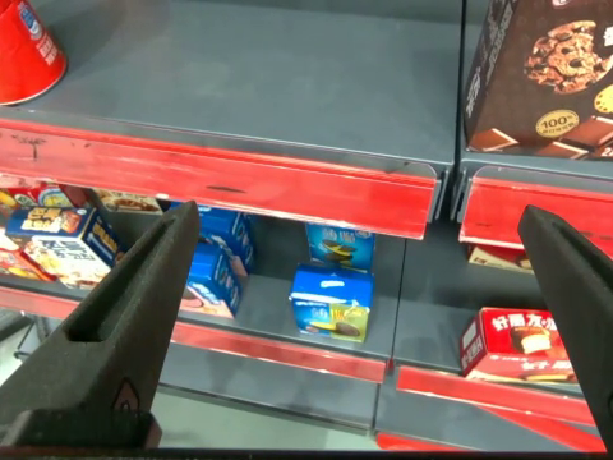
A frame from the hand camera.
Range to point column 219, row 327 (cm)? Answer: 60.7 centimetres.
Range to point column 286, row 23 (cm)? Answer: 33.1 centimetres.
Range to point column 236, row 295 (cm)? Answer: 60.9 centimetres.
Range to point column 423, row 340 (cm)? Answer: 58.4 centimetres.
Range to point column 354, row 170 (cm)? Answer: 25.0 centimetres.
